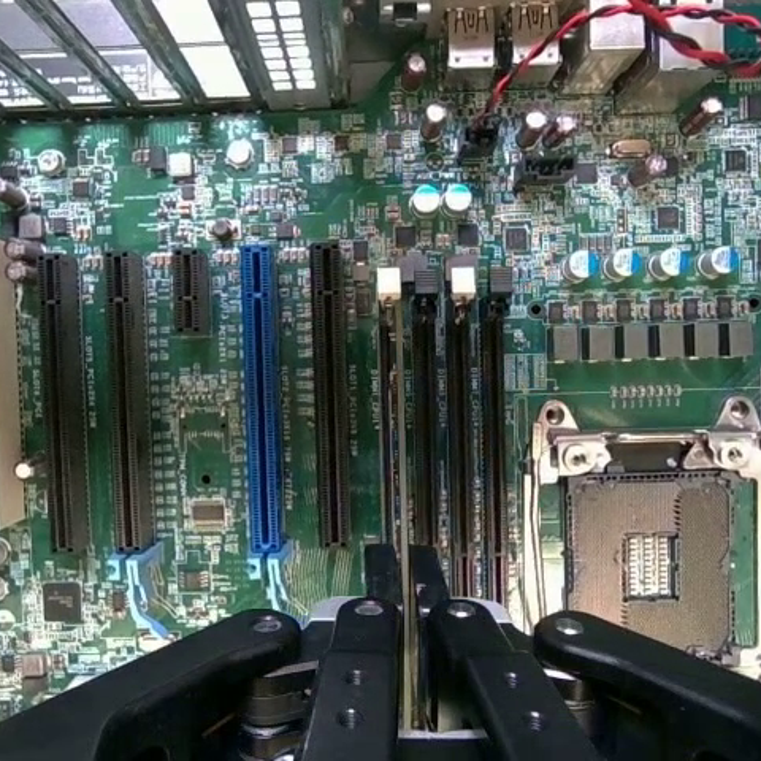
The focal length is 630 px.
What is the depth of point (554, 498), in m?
0.190
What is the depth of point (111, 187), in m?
0.191
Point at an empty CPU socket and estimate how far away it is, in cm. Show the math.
Pixel: (647, 555)
Edges: (568, 550), (728, 563)
Size in pixels = sqrt((728 - 568)**2 + (563 - 550)**2) = 161 px
Physical size ~ 4.9 cm
Depth = focal length * physical size / size in pixels = 630 * 4.9 / 161 = 19.2 cm
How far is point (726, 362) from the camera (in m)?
0.188
